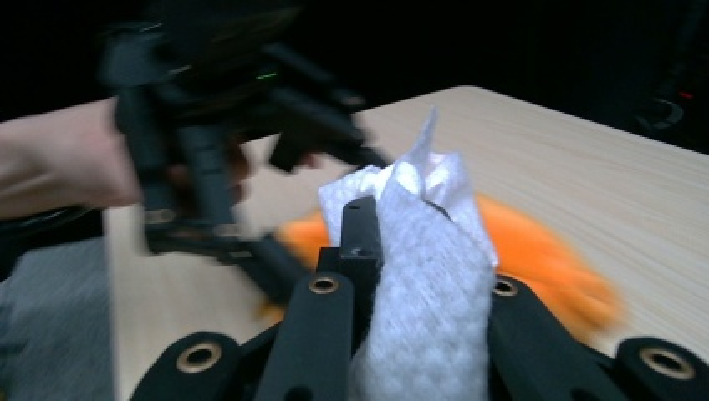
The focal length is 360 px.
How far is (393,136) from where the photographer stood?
0.50 metres

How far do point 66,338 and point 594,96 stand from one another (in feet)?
6.73

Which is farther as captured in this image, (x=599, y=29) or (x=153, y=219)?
(x=599, y=29)

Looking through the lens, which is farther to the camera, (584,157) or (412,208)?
(584,157)

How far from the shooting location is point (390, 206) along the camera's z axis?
8.6 cm

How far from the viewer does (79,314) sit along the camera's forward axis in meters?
1.12

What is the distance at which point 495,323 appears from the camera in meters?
0.06

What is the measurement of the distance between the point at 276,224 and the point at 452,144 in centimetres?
25.5

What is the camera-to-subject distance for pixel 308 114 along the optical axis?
16.9 centimetres

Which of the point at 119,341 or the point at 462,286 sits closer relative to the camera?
the point at 462,286

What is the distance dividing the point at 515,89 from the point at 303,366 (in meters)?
1.62

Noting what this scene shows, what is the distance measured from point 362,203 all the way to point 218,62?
0.10 metres

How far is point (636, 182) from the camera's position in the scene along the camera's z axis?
37.3 cm

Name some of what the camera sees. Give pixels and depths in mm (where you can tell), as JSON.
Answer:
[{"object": "crumpled white wipe", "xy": [427, 276], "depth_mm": 67}, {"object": "toy", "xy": [535, 243]}]

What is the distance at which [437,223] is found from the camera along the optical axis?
0.254 feet

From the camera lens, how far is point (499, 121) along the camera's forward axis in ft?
1.73

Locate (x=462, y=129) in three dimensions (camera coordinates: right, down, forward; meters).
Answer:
(0.151, -0.099, 0.507)

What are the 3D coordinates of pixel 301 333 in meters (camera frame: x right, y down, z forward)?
(-0.008, 0.021, 0.057)
